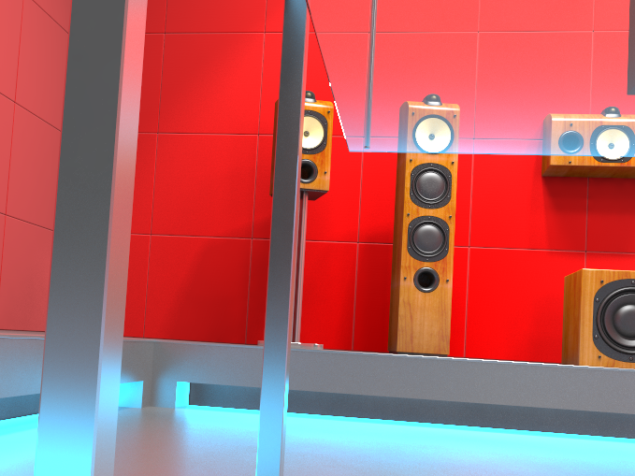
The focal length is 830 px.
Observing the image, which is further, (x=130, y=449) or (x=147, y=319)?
(x=147, y=319)

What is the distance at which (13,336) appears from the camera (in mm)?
1956

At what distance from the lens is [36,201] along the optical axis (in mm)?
3835

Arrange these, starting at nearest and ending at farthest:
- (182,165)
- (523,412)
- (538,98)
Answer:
1. (538,98)
2. (523,412)
3. (182,165)

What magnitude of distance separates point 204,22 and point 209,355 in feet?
5.93

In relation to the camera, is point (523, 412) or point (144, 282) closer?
point (523, 412)

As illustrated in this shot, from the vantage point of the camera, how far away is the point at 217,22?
4074mm

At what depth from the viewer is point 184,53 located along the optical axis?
4.07 meters

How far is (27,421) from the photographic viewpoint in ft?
7.61

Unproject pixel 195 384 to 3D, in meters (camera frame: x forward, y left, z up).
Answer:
(3.26, 0.48, -0.59)

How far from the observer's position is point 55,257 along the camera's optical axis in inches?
12.9

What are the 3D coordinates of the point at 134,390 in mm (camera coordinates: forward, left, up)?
(2977, 671, -558)

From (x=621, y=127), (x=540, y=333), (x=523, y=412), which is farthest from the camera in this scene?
(x=540, y=333)

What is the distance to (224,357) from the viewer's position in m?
3.06

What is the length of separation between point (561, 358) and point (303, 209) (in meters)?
1.21

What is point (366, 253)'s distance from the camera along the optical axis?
385 centimetres

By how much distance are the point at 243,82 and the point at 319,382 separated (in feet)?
5.47

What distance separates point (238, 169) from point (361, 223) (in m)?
0.65

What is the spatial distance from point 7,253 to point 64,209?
3468 millimetres

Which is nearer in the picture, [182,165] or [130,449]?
[130,449]

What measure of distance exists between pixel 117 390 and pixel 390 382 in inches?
107

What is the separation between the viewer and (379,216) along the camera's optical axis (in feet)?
12.7

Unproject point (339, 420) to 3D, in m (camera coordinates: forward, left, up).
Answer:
(3.01, -0.08, -0.67)
